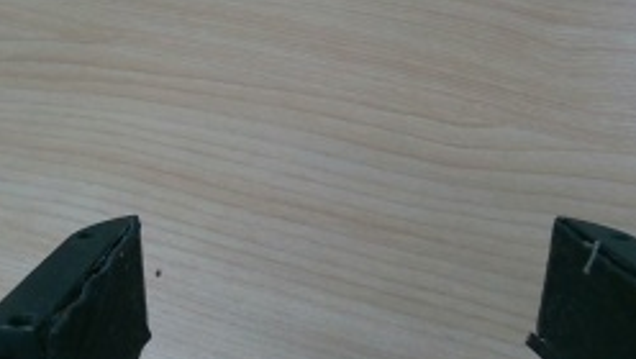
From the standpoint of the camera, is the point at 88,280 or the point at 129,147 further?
the point at 129,147

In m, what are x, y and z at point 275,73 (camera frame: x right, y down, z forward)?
(-0.016, -0.039, 0.210)

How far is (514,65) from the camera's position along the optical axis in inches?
8.08

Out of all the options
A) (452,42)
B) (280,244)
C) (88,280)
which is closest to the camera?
(88,280)

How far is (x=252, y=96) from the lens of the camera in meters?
0.20

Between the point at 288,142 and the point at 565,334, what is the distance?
11.4cm

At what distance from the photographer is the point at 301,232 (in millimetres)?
162

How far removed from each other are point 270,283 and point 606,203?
3.91 inches

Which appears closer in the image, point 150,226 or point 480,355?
point 480,355

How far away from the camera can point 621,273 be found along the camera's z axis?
0.256 ft

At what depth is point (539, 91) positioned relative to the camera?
196mm

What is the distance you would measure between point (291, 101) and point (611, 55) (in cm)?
11.6

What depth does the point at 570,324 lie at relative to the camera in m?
0.09

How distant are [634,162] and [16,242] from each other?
19.0cm

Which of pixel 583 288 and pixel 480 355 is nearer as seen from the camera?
pixel 583 288

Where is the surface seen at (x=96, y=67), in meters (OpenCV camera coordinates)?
(-0.088, -0.044, 0.218)

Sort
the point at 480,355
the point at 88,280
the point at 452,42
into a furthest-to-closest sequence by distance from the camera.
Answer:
1. the point at 452,42
2. the point at 480,355
3. the point at 88,280

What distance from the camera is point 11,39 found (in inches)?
9.19

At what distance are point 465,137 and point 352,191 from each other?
0.04 m

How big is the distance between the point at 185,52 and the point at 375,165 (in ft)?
0.31

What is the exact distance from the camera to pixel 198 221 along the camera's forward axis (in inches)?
6.57

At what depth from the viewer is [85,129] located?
0.20m

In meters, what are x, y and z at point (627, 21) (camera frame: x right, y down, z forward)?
(0.116, -0.059, 0.218)
